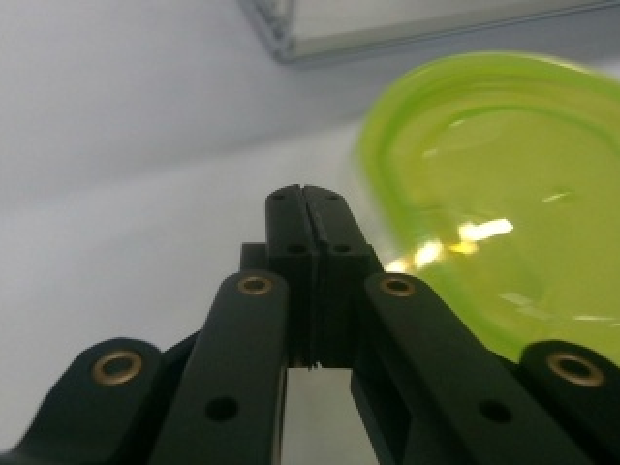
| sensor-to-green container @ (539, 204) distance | 0.186 m |
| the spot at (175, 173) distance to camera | 0.166 m |
